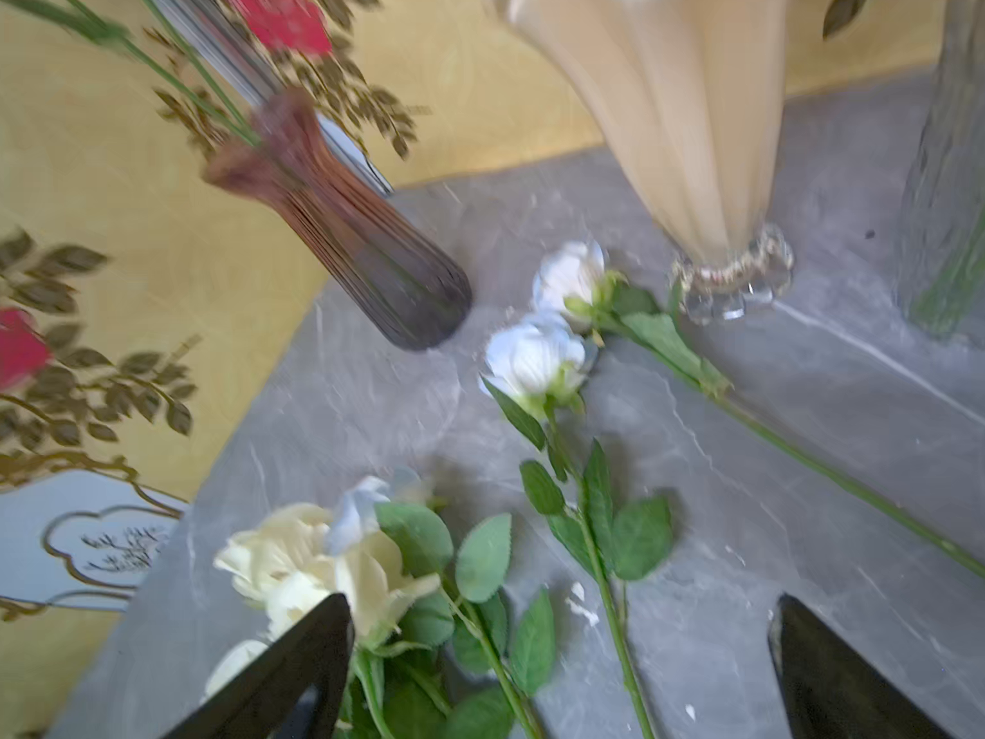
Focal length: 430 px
What's the camera's distance to the pale blue rose @ (533, 358)?
(1) 18.4 centimeters (2) 30.5 centimeters
(2)

I need to line up with the pale blue rose @ (533, 358). How far sideways?
left by 1.6 centimeters

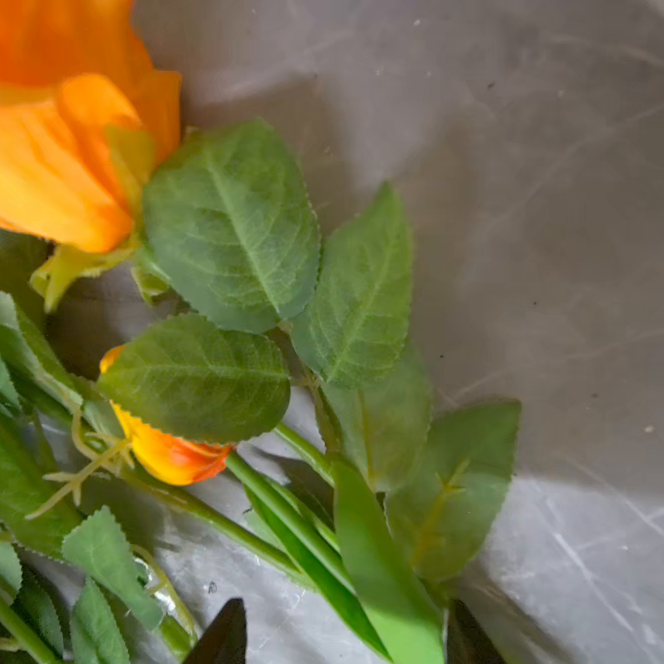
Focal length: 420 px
What's the camera's distance to the orange fabric rose?
(1) 8.5 centimeters (2) 15.2 centimeters
(1)

I need to line up with the orange fabric rose. How far sideways?
(1) left by 6.6 centimeters (2) right by 6.6 centimeters
(1)

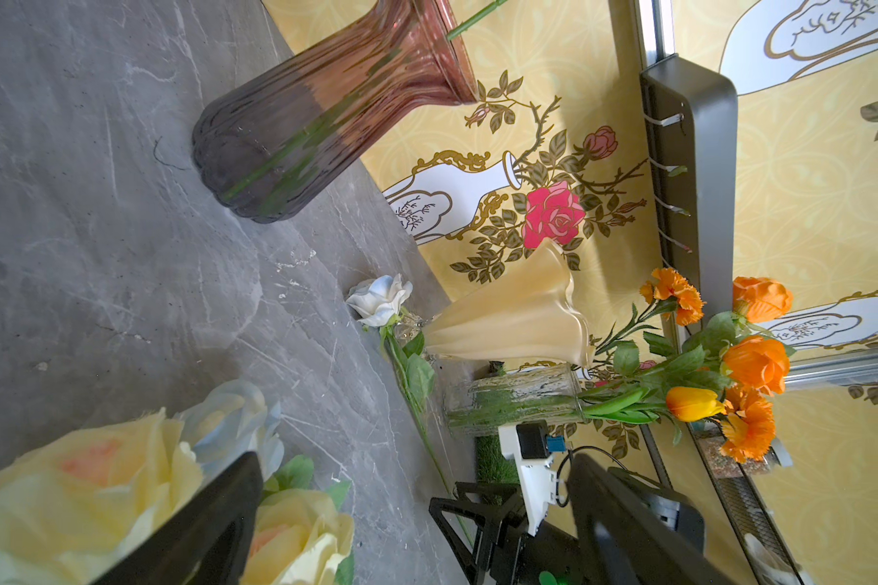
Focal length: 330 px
What's the camera's distance to the soft cream bloom @ (65, 482)?
(1) 19.7 centimeters (2) 35.6 centimeters (3) 10.9 centimeters (4) 6.0 centimeters
(3)

I need to line up with the soft cream bloom @ (65, 482). How far sideways?
(1) right by 11.4 centimeters (2) left by 11.4 centimeters
(2)

